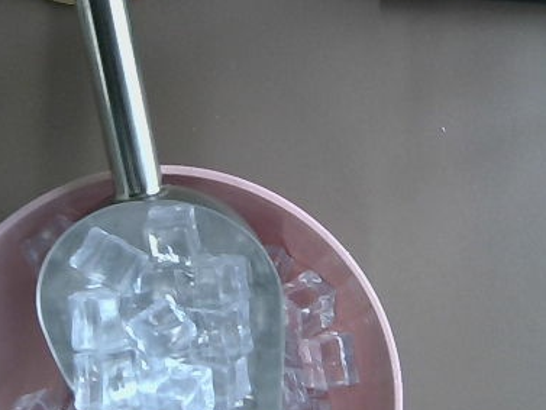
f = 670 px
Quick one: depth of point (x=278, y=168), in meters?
0.367 m
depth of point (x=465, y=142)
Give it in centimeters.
37.3 cm
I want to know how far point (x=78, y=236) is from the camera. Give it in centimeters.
25.4 cm
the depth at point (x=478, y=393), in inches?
14.9 in
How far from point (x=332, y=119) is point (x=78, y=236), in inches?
6.6 in
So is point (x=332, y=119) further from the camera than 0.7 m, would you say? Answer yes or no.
no
